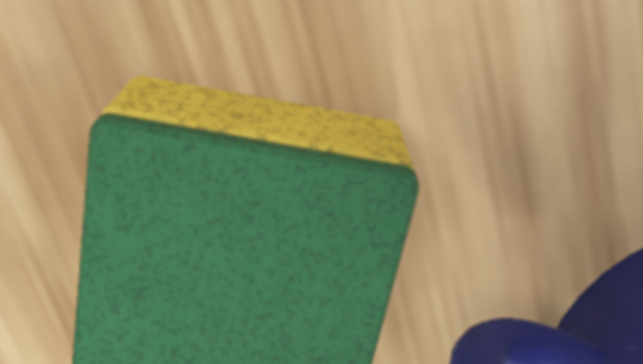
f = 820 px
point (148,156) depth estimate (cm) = 14.3
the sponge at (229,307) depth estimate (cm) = 15.3
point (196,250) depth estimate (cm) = 14.9
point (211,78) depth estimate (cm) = 17.6
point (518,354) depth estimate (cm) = 16.4
